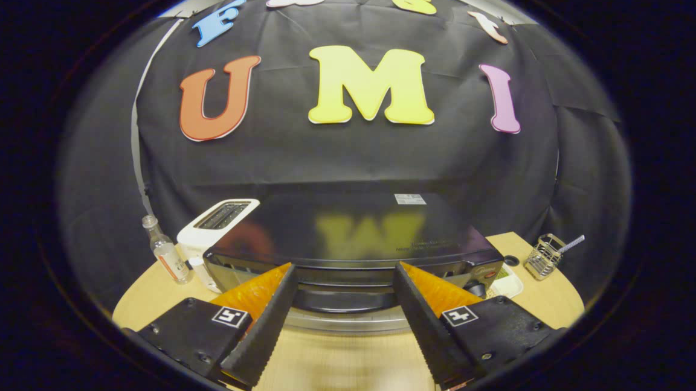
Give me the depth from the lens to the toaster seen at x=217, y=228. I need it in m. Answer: Roughly 0.280 m.
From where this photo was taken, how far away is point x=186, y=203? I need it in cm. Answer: 49.5 cm or so.
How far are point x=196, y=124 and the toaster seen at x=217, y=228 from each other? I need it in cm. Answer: Around 43.7 cm, point to point.
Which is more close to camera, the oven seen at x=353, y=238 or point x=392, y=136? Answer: I'd say the oven seen at x=353, y=238.
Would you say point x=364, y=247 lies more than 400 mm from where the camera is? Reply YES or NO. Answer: NO
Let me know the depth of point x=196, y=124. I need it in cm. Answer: The camera is 42.8 cm from point x=196, y=124.
